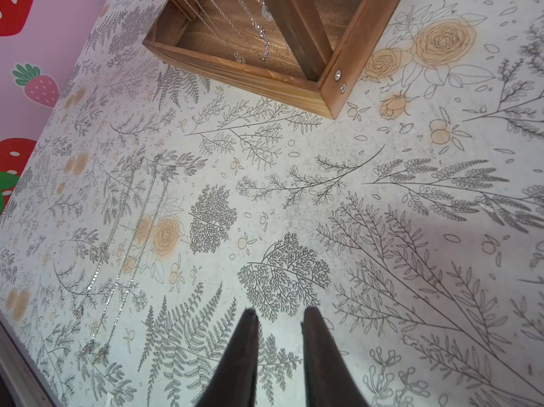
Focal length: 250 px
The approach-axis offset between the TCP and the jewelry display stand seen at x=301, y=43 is 12.0 centimeters.
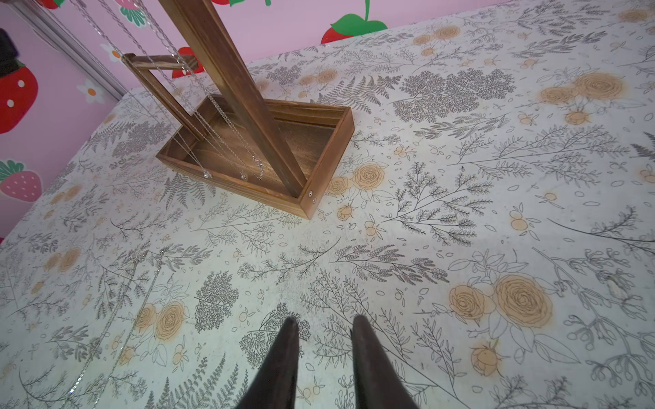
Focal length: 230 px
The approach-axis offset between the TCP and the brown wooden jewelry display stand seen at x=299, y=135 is 30.8 centimeters.
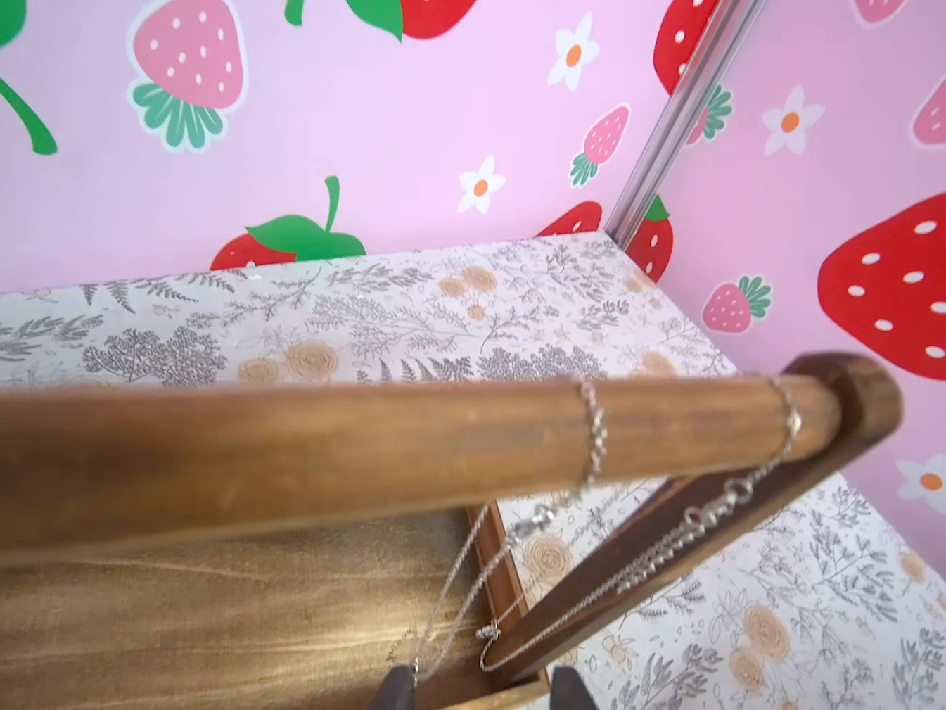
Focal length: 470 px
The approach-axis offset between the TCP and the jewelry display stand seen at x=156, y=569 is 13.3 centimeters.
